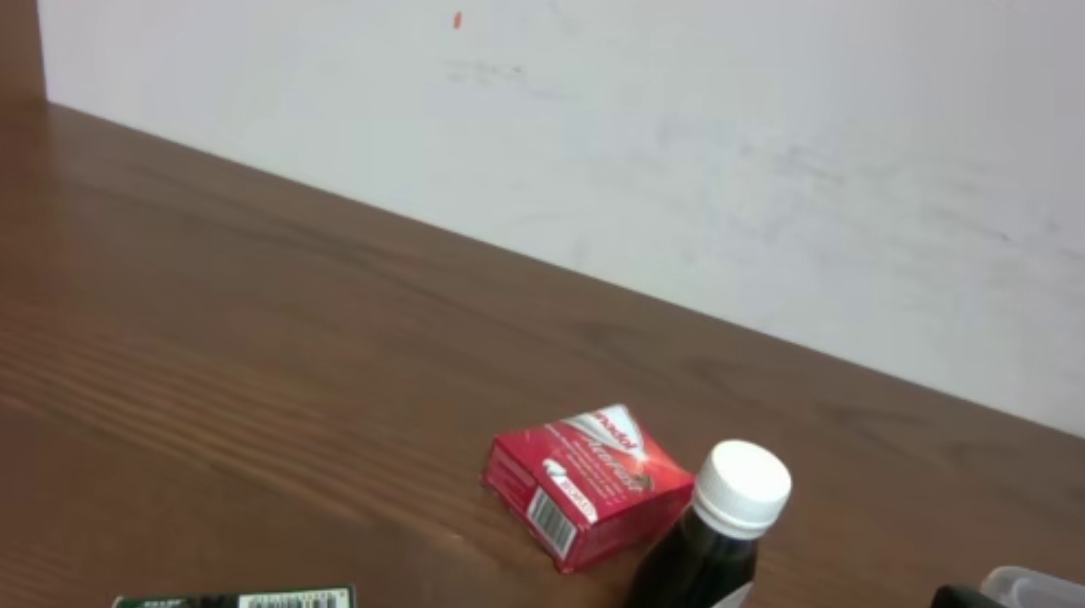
Query: Is the white cap at <745, 481> over 4.1 cm across?
Result: No
Query: To reach the white cap at <745, 481> in this image, which way should the bottle go vertically?
Result: Up
Query: In the wrist camera's frame, what's the left/right, up/down and forward/back translation from the bottle at <690, 584> to the red box at <585, 475>?
Result: 3.6 cm to the left, 2.8 cm up, 8.0 cm forward
